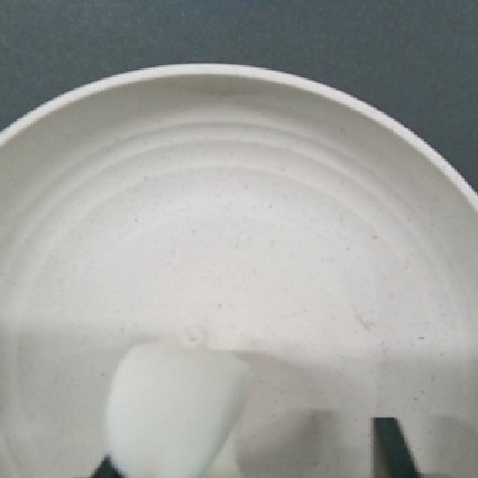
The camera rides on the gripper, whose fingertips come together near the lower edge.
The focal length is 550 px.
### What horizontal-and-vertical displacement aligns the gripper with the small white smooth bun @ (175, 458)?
19 millimeters to the left; 19 millimeters up

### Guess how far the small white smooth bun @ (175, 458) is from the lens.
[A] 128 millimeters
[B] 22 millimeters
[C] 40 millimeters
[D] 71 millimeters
A

